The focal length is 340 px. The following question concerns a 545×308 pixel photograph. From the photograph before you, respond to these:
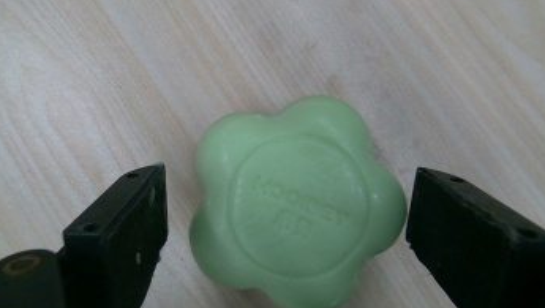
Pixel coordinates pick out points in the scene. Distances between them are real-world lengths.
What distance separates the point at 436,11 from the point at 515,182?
0.07m

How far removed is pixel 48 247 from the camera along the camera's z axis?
0.12m

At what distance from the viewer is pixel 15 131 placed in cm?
12.0

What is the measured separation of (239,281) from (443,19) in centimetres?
12.3

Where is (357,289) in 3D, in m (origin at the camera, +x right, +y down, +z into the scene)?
(0.032, 0.052, 0.132)

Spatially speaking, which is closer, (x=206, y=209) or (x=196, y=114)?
(x=206, y=209)

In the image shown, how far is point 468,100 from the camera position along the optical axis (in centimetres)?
13.7

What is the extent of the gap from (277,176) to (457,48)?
0.313 feet

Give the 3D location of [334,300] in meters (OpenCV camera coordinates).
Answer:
(0.017, 0.041, 0.095)

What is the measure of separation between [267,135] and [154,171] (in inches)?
1.24

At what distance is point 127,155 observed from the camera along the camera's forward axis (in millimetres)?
124

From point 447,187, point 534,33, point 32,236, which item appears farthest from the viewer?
point 534,33

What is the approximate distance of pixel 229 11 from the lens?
129 millimetres

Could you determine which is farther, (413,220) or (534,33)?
(534,33)

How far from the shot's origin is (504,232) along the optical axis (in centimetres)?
6.6

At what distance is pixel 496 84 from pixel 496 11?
0.03m

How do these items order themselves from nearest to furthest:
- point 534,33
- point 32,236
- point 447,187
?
point 447,187 < point 32,236 < point 534,33

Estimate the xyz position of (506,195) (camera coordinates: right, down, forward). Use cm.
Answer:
(9.1, 1.6, 13.8)

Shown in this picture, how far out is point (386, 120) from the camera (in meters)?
0.13

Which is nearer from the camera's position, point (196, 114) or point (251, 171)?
point (251, 171)

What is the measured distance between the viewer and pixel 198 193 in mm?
127

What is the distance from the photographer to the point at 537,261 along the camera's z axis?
0.210 feet

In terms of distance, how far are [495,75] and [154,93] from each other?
0.432ft
